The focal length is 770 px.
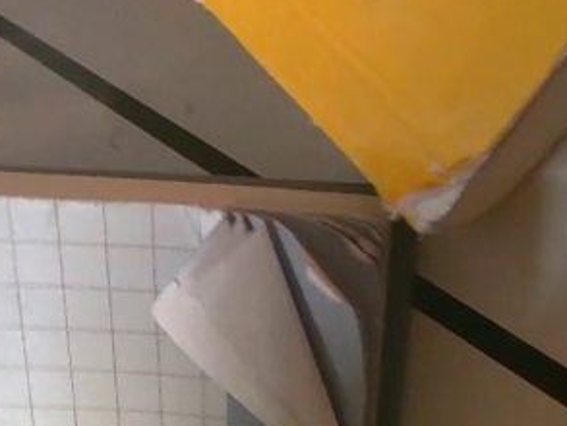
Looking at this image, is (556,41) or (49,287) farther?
(49,287)

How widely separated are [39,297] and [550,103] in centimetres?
5.4

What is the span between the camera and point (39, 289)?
81 mm

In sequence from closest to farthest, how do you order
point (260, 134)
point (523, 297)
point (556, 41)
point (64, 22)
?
point (556, 41), point (523, 297), point (260, 134), point (64, 22)

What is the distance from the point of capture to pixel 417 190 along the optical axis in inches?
2.69

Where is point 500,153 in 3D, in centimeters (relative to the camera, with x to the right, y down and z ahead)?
(1.8, -0.5, 6.5)

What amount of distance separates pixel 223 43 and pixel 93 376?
1.78 inches

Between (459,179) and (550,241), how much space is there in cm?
1.6

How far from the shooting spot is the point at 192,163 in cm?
11.0

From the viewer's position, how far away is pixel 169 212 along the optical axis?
76 mm

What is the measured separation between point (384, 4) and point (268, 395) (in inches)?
1.55

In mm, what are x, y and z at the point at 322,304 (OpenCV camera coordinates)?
(4, 9, 74)

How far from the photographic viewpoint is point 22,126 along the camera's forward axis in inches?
5.49

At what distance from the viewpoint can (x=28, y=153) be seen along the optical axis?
0.140 m

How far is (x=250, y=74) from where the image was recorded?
0.322 ft

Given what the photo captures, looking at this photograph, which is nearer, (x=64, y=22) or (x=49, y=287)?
(x=49, y=287)

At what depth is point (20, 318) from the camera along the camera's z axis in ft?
0.270

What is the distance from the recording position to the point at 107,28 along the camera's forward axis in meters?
0.116

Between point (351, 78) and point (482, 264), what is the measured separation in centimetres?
2.5

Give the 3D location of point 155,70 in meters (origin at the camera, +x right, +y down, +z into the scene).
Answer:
(-0.018, -0.020, 0.111)

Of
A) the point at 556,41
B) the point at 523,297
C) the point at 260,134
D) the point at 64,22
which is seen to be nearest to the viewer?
the point at 556,41

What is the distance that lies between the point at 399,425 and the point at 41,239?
0.157 ft
